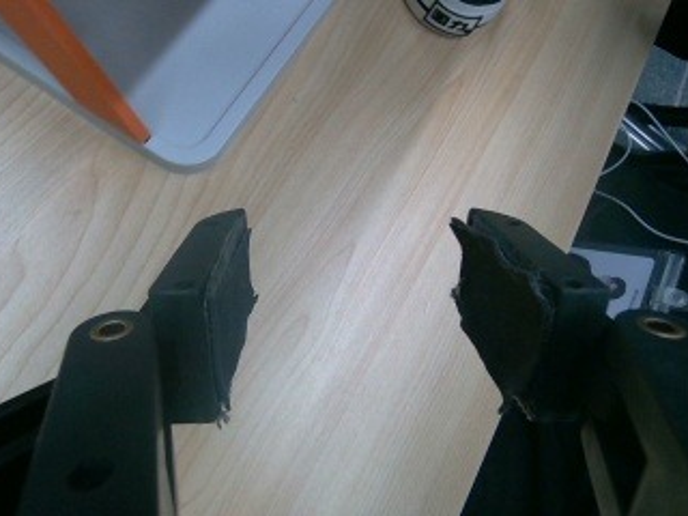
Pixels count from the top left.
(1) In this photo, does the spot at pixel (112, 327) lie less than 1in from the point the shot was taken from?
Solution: No.
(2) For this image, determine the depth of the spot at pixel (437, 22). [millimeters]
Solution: Around 306mm.
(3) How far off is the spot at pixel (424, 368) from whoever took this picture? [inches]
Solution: Around 10.3in.
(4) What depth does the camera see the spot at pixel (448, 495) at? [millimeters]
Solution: Around 249mm.
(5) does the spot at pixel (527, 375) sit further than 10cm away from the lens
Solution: No.
